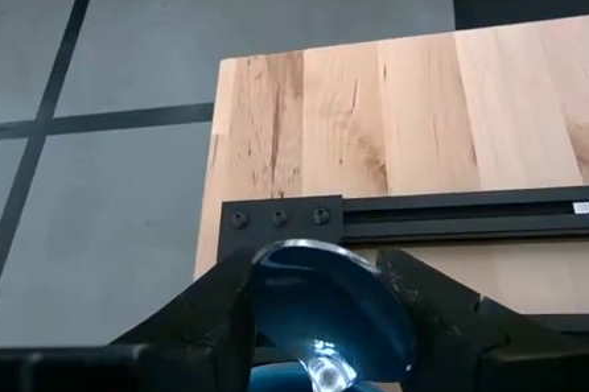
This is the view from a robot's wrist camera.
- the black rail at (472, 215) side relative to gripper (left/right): Right
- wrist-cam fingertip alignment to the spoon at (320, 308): Left: 0.003 m, down: 0.001 m
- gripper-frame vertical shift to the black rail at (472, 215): Down: 0.028 m
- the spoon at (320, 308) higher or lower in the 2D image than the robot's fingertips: Lower
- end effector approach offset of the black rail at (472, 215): 0.087 m
